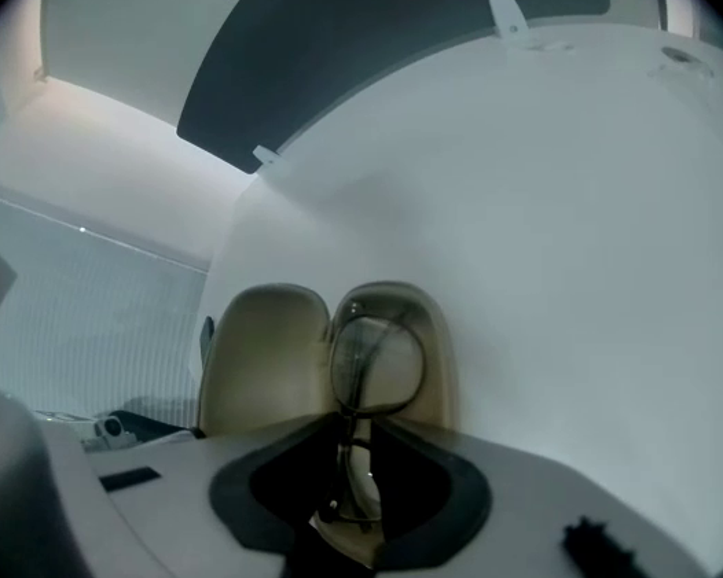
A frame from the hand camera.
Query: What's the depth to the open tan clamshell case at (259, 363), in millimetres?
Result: around 123 mm
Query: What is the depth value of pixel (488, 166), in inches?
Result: around 4.8 in
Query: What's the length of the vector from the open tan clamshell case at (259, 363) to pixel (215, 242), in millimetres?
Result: around 739 mm
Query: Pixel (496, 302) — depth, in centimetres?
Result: around 9.8 cm
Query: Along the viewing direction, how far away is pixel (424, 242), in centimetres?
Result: around 13.7 cm
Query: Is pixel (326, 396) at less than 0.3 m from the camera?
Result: yep
